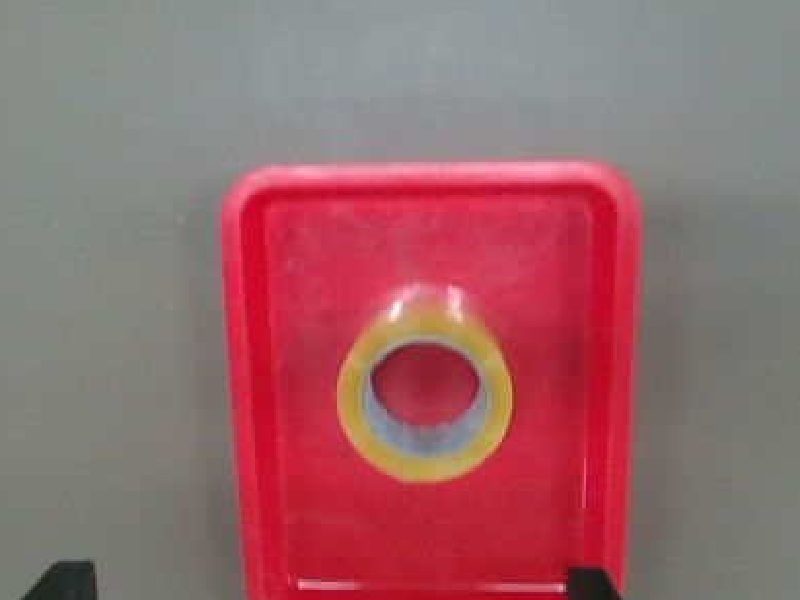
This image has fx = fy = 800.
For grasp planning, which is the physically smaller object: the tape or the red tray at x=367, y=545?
The tape

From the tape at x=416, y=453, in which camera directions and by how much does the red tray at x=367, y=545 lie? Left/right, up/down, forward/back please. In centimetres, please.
3.4 cm to the left, 8.1 cm down, 6.5 cm forward

